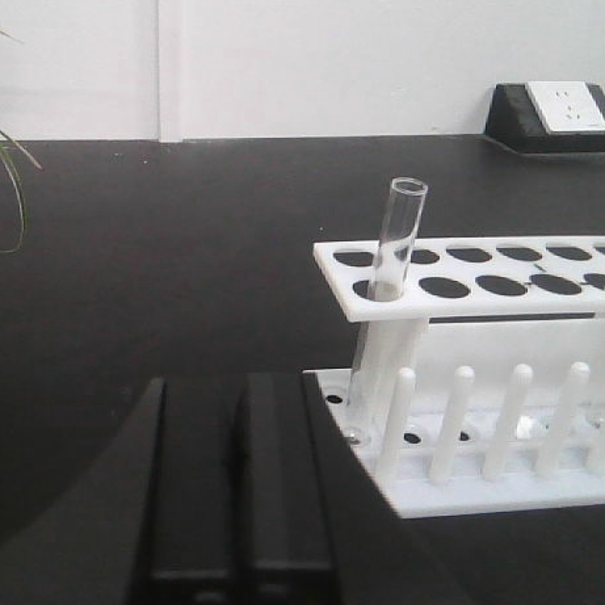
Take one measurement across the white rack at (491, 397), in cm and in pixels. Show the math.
Actual size ≈ 13.7 cm
Edge pixels: (487, 237), (494, 509)
Size in the image = sqrt((494 - 487)^2 + (509 - 237)^2) = 272 px
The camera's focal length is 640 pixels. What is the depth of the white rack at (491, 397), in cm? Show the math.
Depth = focal length * actual size / size in the image = 640 * 13.7 / 272 = 32.2 cm
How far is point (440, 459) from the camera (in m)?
0.31
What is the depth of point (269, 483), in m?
0.08
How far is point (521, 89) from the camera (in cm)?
84.1
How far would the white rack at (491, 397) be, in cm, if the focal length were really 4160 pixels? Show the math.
Depth = focal length * actual size / size in the image = 4160 * 13.7 / 272 = 209.5 cm
